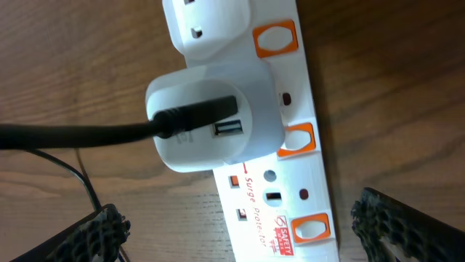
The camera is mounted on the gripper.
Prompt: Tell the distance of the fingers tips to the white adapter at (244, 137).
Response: about 1.3 in

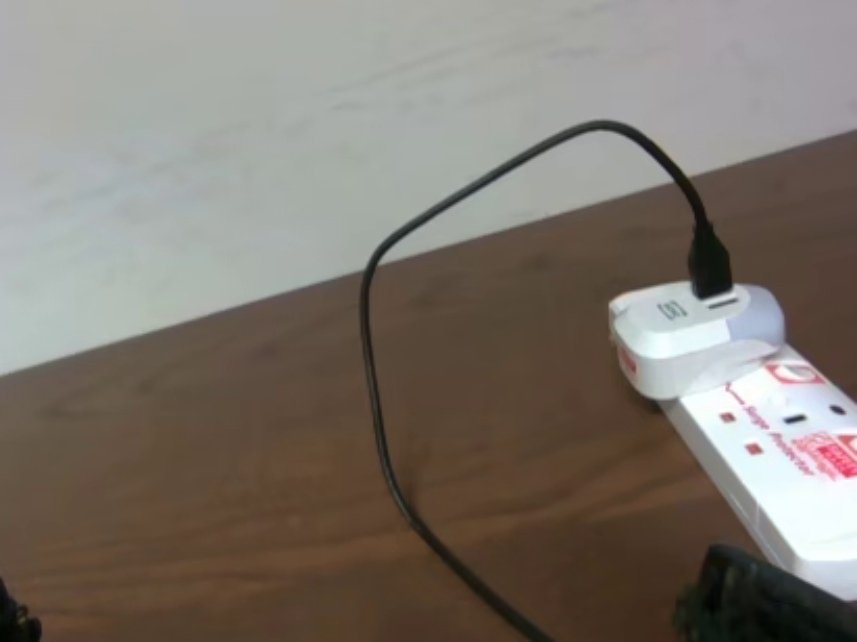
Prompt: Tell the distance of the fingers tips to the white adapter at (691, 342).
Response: about 10.4 in

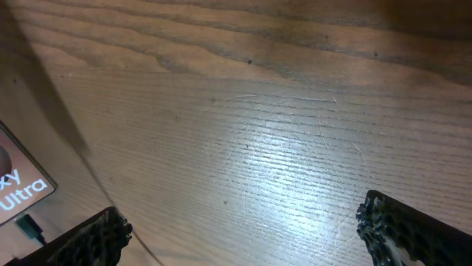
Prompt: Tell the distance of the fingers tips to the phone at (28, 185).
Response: about 9.1 in

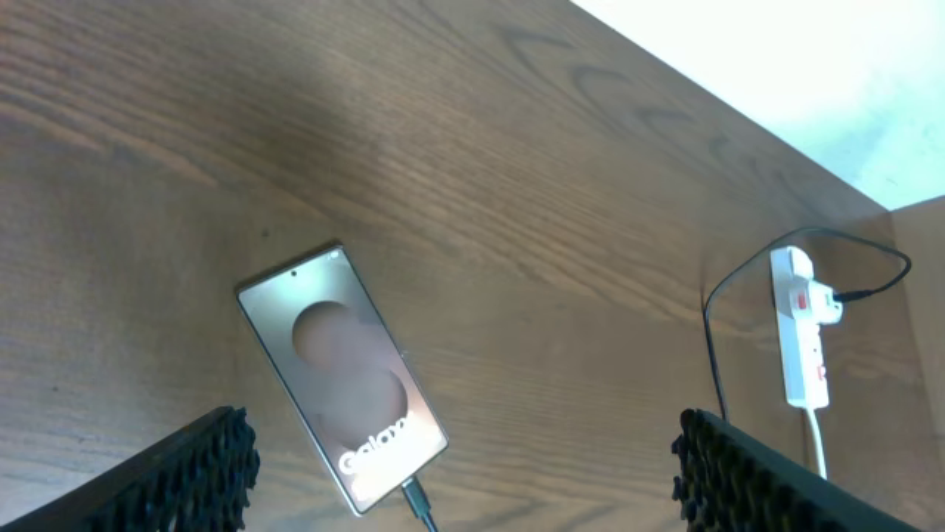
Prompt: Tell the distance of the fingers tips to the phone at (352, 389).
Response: about 9.5 in

